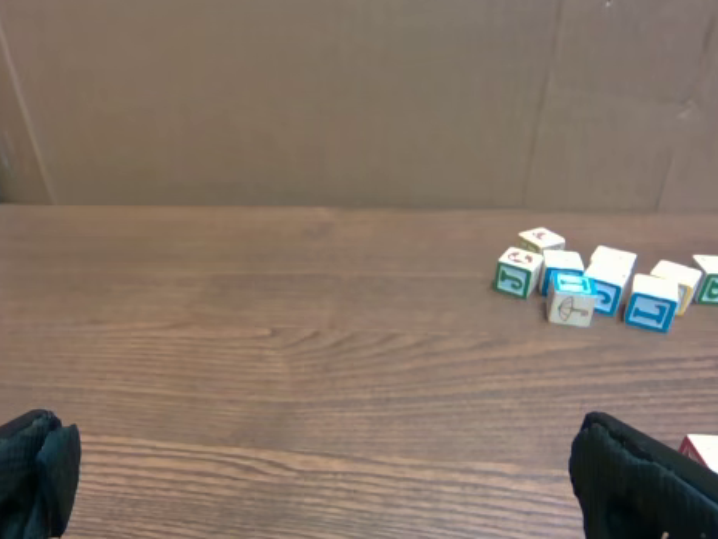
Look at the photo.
Distance the end effector must still advance to draw even with the white cube at (669, 271)? Tell me briefly.
Answer: 28.0 cm.
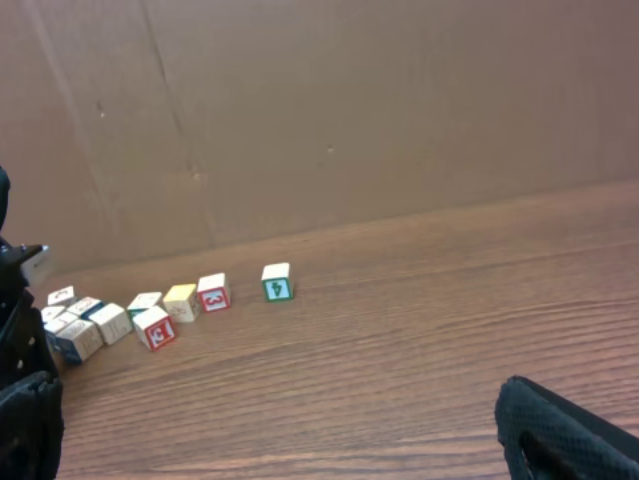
Distance the end effector must still advance to draw even with the red-lettered cube at (212, 287)? Tell me briefly.
Answer: 34.2 cm.
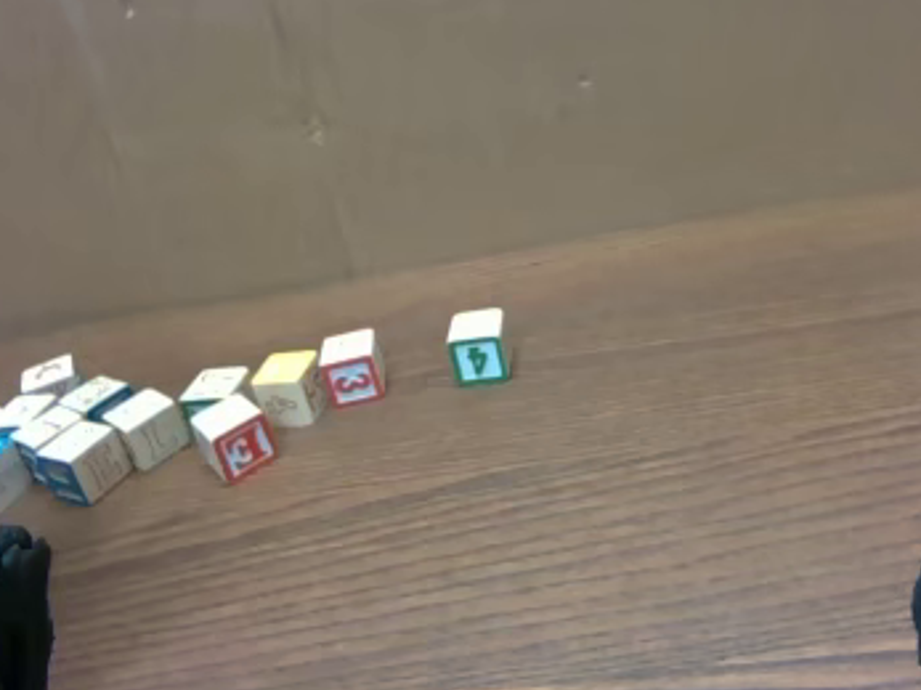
Distance the end effector must still advance to draw even with the green-faced cube at (479, 359)? Tell me briefly.
Answer: 33.9 cm.
